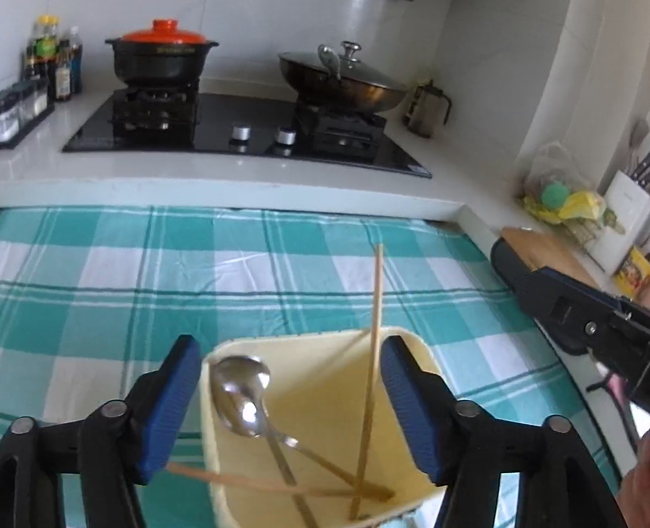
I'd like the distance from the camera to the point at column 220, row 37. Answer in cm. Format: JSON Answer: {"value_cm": 76.5}
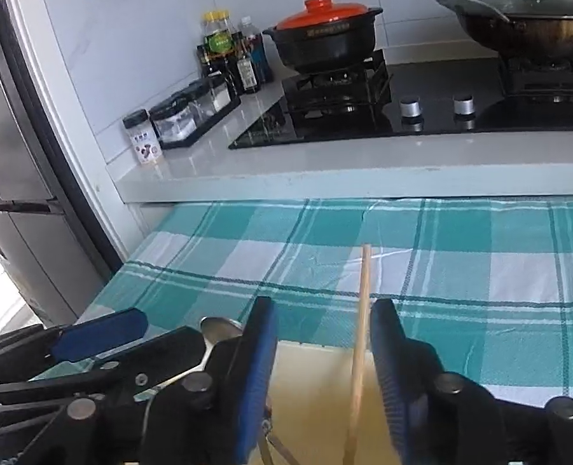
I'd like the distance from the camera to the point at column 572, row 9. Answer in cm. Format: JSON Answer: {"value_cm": 41.2}
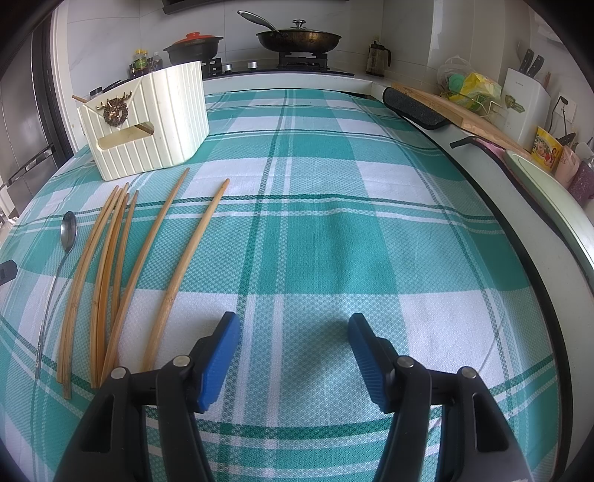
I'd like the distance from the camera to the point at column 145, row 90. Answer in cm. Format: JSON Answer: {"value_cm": 15.2}
